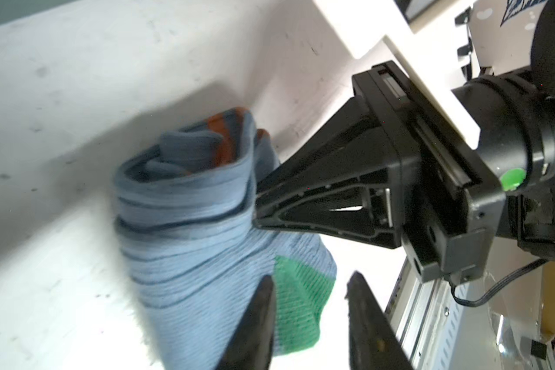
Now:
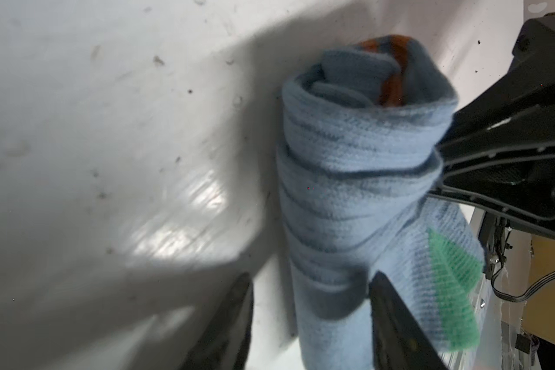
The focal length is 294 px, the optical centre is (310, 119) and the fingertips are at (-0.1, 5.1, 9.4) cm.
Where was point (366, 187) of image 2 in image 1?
[166, 235]
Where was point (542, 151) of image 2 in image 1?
[329, 187]
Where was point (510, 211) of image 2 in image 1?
[344, 234]
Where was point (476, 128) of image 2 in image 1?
[294, 174]
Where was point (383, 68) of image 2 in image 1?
[202, 142]
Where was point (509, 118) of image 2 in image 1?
[313, 163]
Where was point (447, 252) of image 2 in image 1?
[301, 273]
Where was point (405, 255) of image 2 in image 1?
[247, 279]
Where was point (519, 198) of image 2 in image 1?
[353, 223]
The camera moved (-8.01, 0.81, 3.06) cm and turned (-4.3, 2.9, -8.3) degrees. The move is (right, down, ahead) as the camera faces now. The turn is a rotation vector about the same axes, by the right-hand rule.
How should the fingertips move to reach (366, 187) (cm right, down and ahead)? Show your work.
Same point in image 1: (166, 235)
Lens distortion: small
With the camera's turn undone = (166, 235) rotated by (4.3, -2.9, 8.3) degrees = (137, 190)
Shift in x = 137 − 366 = -229 px
Pixels from centre = 137 − 310 = -173 px
Depth = (focal length × move right − pixels from centre × move ahead) ÷ shift = (294 × (-8.01) − (-173) × 3.06) ÷ (-229) = (-2354.94 − (-529.38)) ÷ (-229) = -1825.56 ÷ (-229) = 8.0 cm
Right of the camera = (x − centre x) × depth ÷ focal length = (366 − 310) × 8.0 ÷ 294 = 1.5 cm
Down from the camera = (y − centre y) × depth ÷ focal length = (187 − 119) × 8.0 ÷ 294 = 1.9 cm
From the fingertips = (right, down, depth) − fingertips = (1.5, 1.9, 8.0) − (-0.1, 5.1, 9.4) = (1.6, -3.2, -1.4) cm
Between the fingers? no
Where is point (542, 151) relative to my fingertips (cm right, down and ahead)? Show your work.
Same point in image 1: (329, 187)
Lens distortion: small
With the camera's turn undone = (329, 187) rotated by (4.3, -2.9, 8.3) degrees = (306, 165)
Shift in x = 306 − 542 = -236 px
Pixels from centre = 306 − 310 = -4 px
Depth = (focal length × move right − pixels from centre × move ahead) ÷ shift = (294 × (-8.01) − (-4) × 3.06) ÷ (-236) = (-2354.94 − (-12.24)) ÷ (-236) = -2342.7 ÷ (-236) = 9.9 cm
Right of the camera = (x − centre x) × depth ÷ focal length = (542 − 310) × 9.9 ÷ 294 = 7.8 cm
Down from the camera = (y − centre y) × depth ÷ focal length = (151 − 119) × 9.9 ÷ 294 = 1.1 cm
From the fingertips = (right, down, depth) − fingertips = (7.8, 1.1, 9.9) − (-0.1, 5.1, 9.4) = (7.9, -4.0, 0.5) cm
Between the fingers? no
